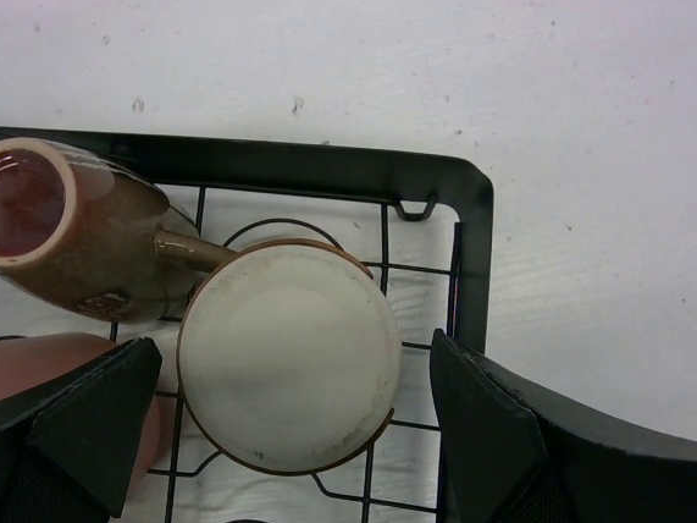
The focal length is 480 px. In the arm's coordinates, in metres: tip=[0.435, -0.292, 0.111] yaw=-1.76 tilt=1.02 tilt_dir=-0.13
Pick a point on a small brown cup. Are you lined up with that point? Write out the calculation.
Small brown cup: at (53, 216)
Spot straight below the gripper: (287, 373)
Error right in the image ~ -0.071 m
Error up in the image ~ 0.047 m
Image right, in the arm's axes = (cos(yaw), sin(yaw)) = (cos(-1.76), sin(-1.76)) = (-0.188, -0.982)
Image up, in the arm's axes = (-sin(yaw), cos(yaw)) = (0.982, -0.188)
Move = error right * image right + error up * image up = -0.071 * (-0.188, -0.982) + 0.047 * (0.982, -0.188) = (0.060, 0.061) m
New position = tip + move = (0.435, -0.292) + (0.060, 0.061) = (0.495, -0.231) m
Length of the move = sqrt(0.060**2 + 0.061**2) = 0.086 m
Lined up (within 0.02 m)? 0.086 >= 0.02, so no
